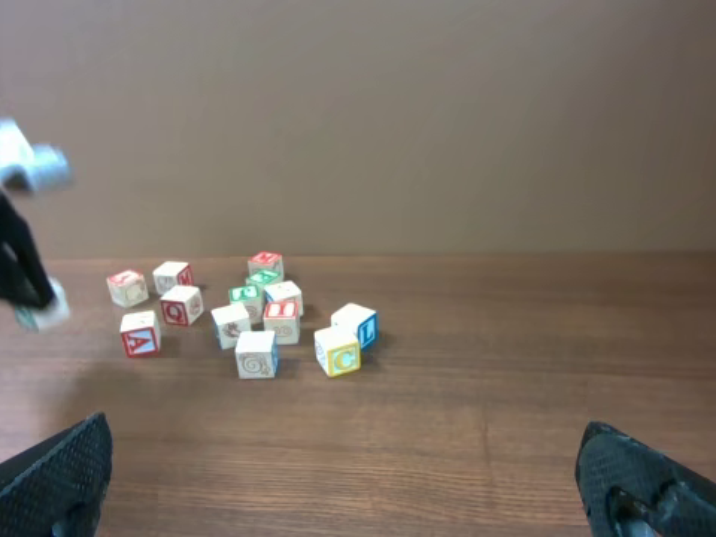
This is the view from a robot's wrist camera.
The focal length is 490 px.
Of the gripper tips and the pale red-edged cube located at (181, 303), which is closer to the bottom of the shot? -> the gripper tips
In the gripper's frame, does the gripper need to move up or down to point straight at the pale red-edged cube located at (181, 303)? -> down
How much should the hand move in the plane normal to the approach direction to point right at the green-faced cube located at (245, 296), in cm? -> left: 10.1, down: 15.6
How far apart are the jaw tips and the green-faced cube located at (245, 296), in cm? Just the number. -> 40.2
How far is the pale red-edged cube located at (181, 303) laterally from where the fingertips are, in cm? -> left: 16.7
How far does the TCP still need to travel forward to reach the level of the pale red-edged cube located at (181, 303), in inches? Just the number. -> 14.0
